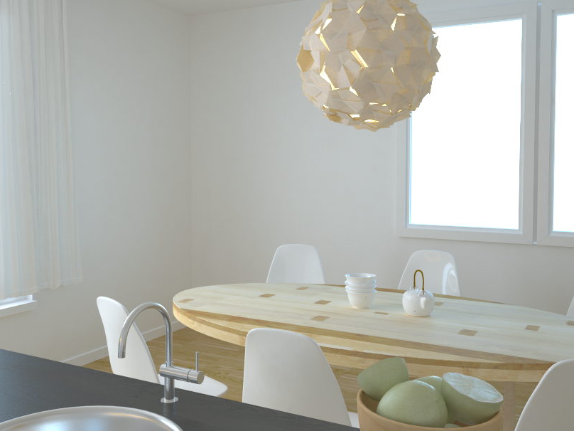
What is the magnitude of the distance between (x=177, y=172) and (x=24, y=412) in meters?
4.18

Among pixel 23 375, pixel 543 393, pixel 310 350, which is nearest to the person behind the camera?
pixel 23 375

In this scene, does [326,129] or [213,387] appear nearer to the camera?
[213,387]

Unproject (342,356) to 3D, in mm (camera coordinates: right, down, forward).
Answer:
(210, 537, 2431)

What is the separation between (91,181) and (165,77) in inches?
46.3

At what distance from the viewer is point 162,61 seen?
5.08m

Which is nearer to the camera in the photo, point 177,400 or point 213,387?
point 177,400

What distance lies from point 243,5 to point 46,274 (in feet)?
8.47

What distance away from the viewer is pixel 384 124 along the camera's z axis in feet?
9.37

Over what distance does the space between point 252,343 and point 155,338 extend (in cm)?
325

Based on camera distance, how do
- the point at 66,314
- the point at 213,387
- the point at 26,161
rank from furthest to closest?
1. the point at 66,314
2. the point at 26,161
3. the point at 213,387

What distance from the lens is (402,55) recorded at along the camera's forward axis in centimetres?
259

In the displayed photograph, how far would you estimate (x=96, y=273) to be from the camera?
4.56 metres

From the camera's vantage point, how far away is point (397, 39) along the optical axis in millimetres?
2553

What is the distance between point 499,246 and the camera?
4.31m

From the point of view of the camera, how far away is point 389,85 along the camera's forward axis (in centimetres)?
260

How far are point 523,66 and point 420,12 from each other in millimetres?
822

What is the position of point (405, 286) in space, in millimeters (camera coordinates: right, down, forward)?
(728, 431, 3884)

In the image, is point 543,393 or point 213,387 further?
point 213,387

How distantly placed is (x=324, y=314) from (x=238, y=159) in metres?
2.53

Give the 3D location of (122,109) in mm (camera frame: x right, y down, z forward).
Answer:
(-1243, -803, 4703)

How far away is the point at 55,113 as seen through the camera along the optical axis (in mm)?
4047

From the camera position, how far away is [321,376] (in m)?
2.01
